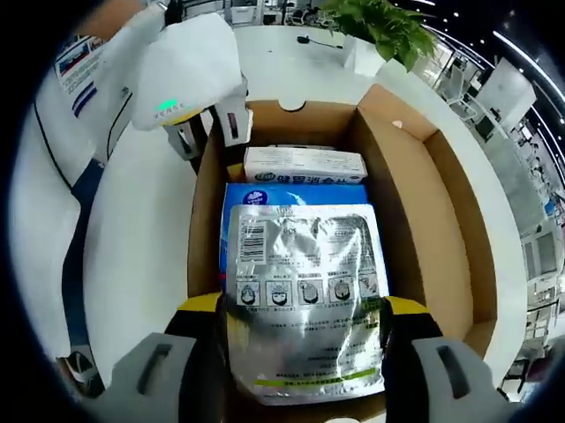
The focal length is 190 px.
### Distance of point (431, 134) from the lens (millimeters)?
approx. 216 mm

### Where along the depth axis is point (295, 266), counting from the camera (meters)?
approx. 0.128 m

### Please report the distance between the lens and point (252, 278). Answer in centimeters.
approx. 12.1 cm

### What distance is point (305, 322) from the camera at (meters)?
approx. 0.108 m

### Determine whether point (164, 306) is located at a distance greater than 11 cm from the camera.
yes

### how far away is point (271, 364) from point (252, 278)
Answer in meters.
approx. 0.062 m

